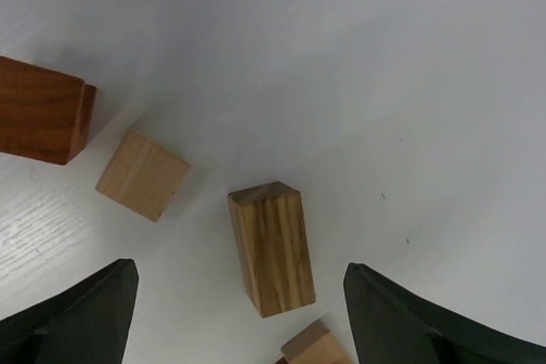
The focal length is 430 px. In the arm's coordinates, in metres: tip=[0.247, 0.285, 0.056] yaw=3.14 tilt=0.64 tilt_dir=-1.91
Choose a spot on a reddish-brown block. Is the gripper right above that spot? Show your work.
Reddish-brown block: at (33, 108)
Going straight down, the gripper lands at: (201, 223)
Offset right in the image ≈ -0.062 m
Offset up in the image ≈ 0.058 m
Image right, in the arm's axes = (cos(yaw), sin(yaw)) = (cos(3.14), sin(3.14)) = (-1.000, 0.002)
Image up, in the arm's axes = (-sin(yaw), cos(yaw)) = (-0.002, -1.000)
Move = offset right · image right + offset up · image up = -0.062 · (-1.000, 0.002) + 0.058 · (-0.002, -1.000) = (0.062, -0.058) m
Target = tip + move = (0.247, 0.285) + (0.062, -0.058) = (0.309, 0.227) m
Distance to move = √(0.062² + (-0.058)²) = 0.085 m
Lined up (within 0.02 m)? 0.085 ≥ 0.02, so no
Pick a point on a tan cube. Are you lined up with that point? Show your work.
Tan cube: at (143, 174)
Going straight down, the gripper lands at: (201, 223)
Offset right in the image ≈ -0.028 m
Offset up in the image ≈ 0.031 m
Image right, in the arm's axes = (cos(yaw), sin(yaw)) = (cos(3.14), sin(3.14)) = (-1.000, 0.002)
Image up, in the arm's axes = (-sin(yaw), cos(yaw)) = (-0.002, -1.000)
Move = offset right · image right + offset up · image up = -0.028 · (-1.000, 0.002) + 0.031 · (-0.002, -1.000) = (0.028, -0.031) m
Target = tip + move = (0.247, 0.285) + (0.028, -0.031) = (0.275, 0.254) m
Distance to move = √(0.028² + (-0.031)²) = 0.042 m
Lined up (within 0.02 m)? 0.042 ≥ 0.02, so no
